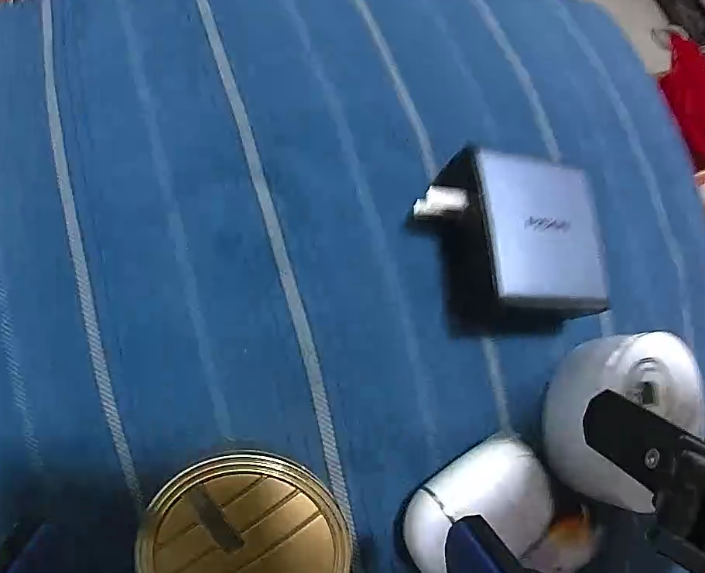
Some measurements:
Camera-to-pixel x=484, y=18 range in centimetres? Answer in a sentence.
Pixel x=484, y=18 sits 20.8 cm from the camera.
If I'm looking through this camera, how far away is pixel x=168, y=341 in centimetres? Answer in a sentence.
The range from the camera to pixel x=168, y=341 is 14.2 cm.
How far does pixel x=311, y=60 lie from the point of view of this shot in centimetres? Answer in a sentence.
Pixel x=311, y=60 sits 17.7 cm from the camera.
Roughly how far is pixel x=19, y=357 from pixel x=484, y=18 in the actual scene in centimetres? Answer in a sentence.
The straight-line distance between pixel x=19, y=357 and pixel x=484, y=18 is 25.4 cm.
